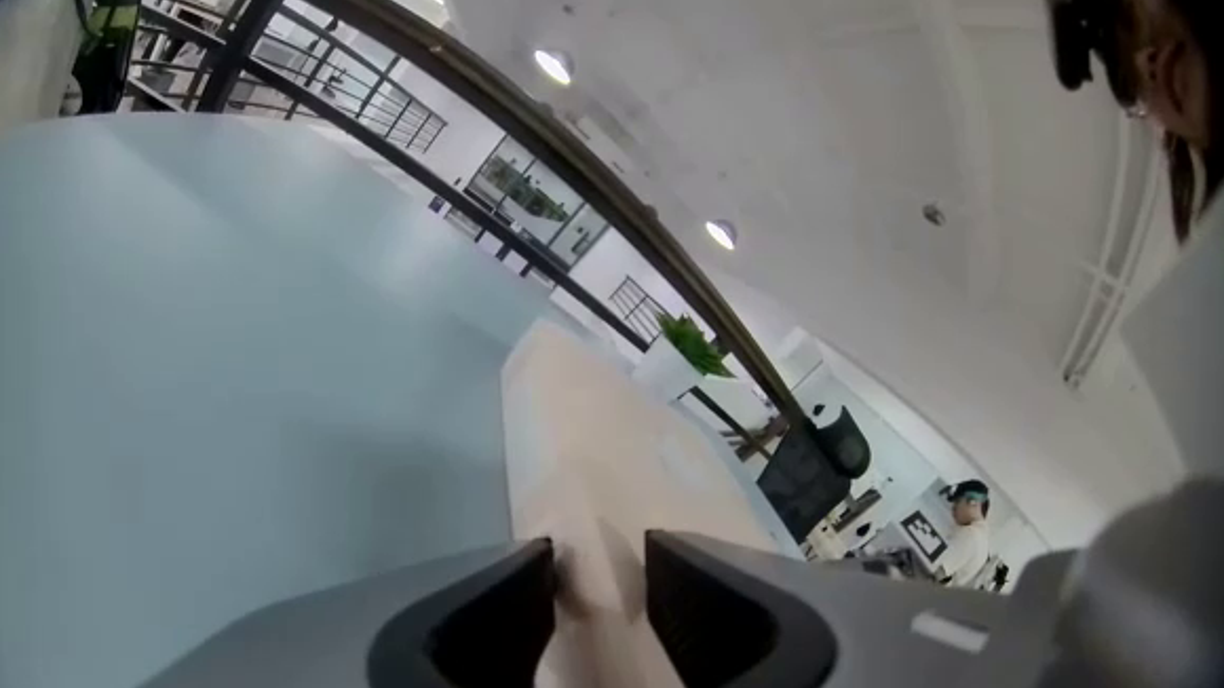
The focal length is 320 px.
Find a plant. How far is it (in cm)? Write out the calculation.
Pixel: (682, 334)
Edges: (665, 315), (726, 377)
Apparent span = sqrt((726 - 665)^2 + (377 - 315)^2) = 87 px
Real span ≈ 14.0 cm
Distance = focal length * real span / apparent span = 320 * 14.0 / 87 = 51.5 cm
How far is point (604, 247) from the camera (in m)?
6.004
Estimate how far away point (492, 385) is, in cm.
23.4
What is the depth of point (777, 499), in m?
1.037
